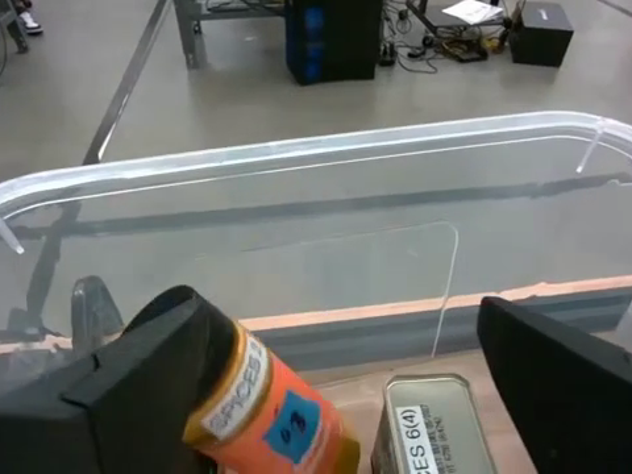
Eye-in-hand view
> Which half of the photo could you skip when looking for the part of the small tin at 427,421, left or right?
left
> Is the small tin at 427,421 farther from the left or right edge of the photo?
left
